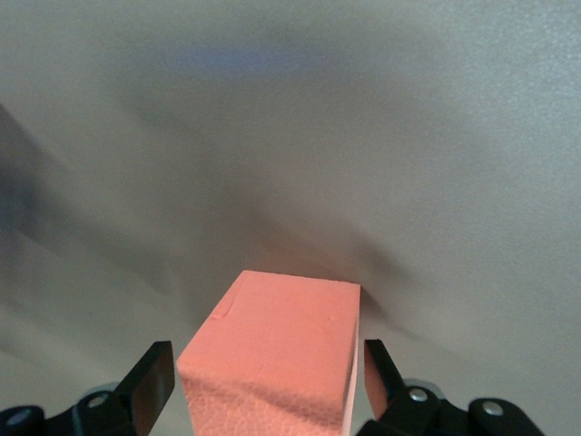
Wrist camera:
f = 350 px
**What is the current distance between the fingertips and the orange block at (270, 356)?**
The orange block at (270, 356) sits 4.4 cm from the gripper's fingertips.

